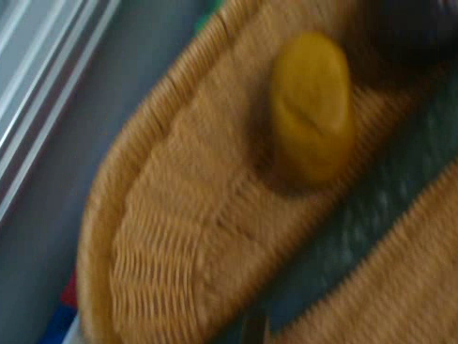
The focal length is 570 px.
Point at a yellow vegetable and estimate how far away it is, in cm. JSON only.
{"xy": [311, 104], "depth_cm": 32.2}
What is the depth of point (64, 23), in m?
0.499
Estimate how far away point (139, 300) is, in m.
0.329
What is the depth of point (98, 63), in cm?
59.3
